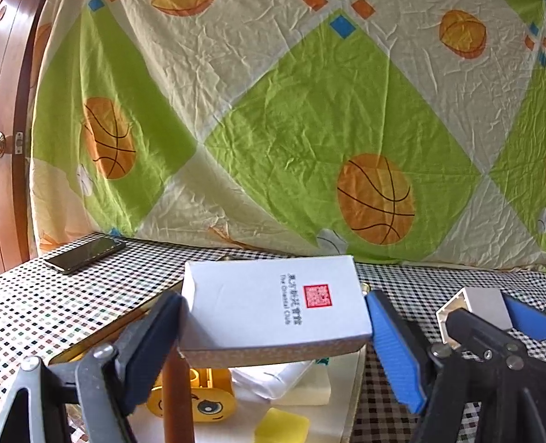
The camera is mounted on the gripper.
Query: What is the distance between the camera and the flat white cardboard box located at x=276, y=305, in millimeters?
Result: about 107 mm
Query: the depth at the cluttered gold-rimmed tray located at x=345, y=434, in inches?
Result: about 6.2 in
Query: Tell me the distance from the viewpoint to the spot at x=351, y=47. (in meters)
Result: about 0.404 m
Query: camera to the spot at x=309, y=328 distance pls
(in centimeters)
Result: about 10.0 cm
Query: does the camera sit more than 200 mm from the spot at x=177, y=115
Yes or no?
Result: yes
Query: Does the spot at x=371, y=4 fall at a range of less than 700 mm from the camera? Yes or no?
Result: yes
